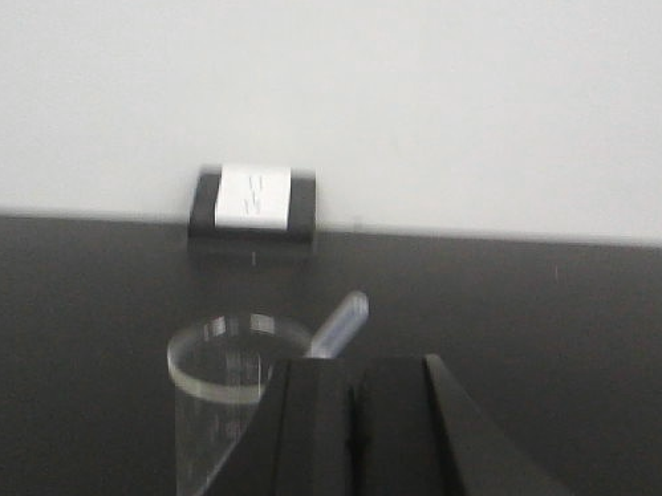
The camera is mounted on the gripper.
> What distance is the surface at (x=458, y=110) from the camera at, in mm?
About 805 mm
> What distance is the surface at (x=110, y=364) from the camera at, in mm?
About 512 mm
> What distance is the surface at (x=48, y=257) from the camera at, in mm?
About 715 mm
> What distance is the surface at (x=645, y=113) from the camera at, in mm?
About 805 mm
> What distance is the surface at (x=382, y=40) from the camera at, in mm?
About 778 mm
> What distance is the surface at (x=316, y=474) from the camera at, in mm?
About 85 mm
